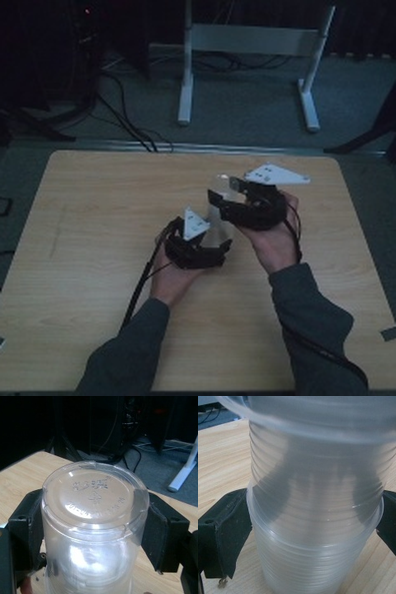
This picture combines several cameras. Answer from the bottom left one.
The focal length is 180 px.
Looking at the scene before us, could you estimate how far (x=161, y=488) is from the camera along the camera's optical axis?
146.3 cm

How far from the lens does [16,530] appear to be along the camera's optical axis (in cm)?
6.8

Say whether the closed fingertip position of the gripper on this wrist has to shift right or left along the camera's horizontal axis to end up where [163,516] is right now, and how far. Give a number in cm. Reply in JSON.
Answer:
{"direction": "right", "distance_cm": 3.5}

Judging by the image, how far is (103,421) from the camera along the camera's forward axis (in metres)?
1.468

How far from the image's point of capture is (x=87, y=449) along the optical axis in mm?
1653

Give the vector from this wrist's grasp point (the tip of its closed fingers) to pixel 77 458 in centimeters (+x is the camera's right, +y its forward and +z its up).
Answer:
(-19.2, 148.8, 33.6)

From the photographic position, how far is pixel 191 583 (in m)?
0.071

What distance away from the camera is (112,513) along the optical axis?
80 millimetres

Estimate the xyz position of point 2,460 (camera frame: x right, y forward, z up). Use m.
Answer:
(-0.682, 1.186, 0.245)

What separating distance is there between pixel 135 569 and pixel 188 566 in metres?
0.247

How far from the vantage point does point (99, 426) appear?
1504 millimetres

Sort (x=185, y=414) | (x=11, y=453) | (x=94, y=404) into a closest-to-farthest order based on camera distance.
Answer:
(x=11, y=453), (x=94, y=404), (x=185, y=414)

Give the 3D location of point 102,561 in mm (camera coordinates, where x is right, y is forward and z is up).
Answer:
(1, 82, -30)

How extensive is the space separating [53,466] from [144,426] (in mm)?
1706

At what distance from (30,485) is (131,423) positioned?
59.11 inches

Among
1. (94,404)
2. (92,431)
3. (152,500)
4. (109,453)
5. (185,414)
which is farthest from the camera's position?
(185,414)

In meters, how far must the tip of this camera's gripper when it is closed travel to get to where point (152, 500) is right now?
0.039

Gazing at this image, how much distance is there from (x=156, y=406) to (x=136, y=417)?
206 mm

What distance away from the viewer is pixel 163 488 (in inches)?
57.62

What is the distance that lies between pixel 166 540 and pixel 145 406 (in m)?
2.037

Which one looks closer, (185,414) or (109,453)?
(109,453)

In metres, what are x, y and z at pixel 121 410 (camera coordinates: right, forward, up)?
(0.169, 1.418, 0.652)

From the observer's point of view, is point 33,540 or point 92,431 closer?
point 33,540

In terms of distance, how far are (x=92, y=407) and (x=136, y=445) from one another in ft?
2.498

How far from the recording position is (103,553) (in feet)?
0.260

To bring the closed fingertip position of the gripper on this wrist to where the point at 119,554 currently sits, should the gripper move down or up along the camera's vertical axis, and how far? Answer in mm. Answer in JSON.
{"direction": "down", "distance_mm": 21}

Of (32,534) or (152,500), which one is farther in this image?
(152,500)
